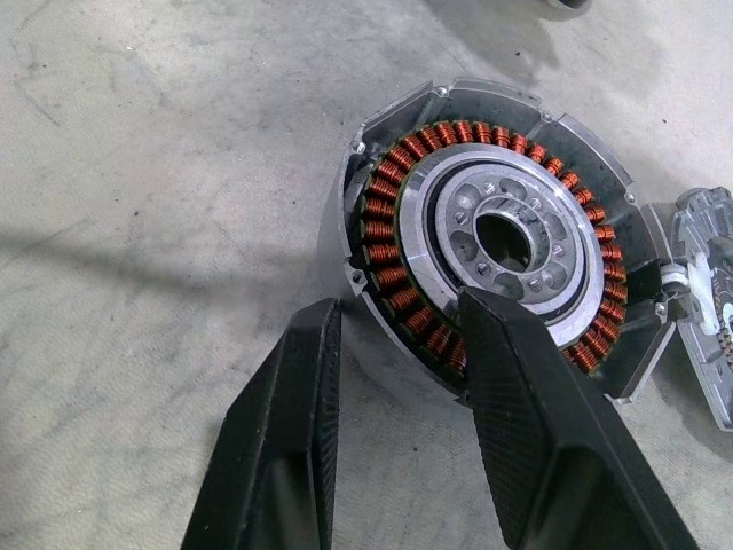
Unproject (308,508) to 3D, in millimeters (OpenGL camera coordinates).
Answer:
(-7, -32, -62)

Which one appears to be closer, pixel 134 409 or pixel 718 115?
pixel 134 409

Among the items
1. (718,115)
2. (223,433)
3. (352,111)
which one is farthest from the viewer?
(718,115)

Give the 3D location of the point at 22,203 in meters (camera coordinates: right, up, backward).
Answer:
(-0.081, 0.018, -0.107)

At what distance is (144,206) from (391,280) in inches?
2.62

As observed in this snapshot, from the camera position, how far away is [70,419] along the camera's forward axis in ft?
0.308

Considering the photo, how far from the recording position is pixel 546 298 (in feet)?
0.354

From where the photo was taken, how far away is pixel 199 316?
4.29 inches

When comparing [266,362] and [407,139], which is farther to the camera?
[407,139]

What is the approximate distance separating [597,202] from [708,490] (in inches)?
3.52

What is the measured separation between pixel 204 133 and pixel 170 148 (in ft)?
0.035

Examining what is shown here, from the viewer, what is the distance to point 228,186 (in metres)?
0.124

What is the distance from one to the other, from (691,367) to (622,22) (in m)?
0.164

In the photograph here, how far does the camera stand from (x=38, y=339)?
0.098m

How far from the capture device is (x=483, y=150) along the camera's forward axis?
4.75 inches

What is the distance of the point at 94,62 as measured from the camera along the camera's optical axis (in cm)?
12.7

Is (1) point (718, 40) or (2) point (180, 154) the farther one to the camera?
(1) point (718, 40)

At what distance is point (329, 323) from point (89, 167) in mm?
80

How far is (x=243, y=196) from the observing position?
0.406ft

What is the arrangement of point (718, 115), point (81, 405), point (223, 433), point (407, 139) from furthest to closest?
1. point (718, 115)
2. point (407, 139)
3. point (81, 405)
4. point (223, 433)

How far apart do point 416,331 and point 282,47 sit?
0.107m

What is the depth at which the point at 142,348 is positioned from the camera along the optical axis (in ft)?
0.338

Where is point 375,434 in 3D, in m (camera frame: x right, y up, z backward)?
(0.004, -0.038, -0.109)
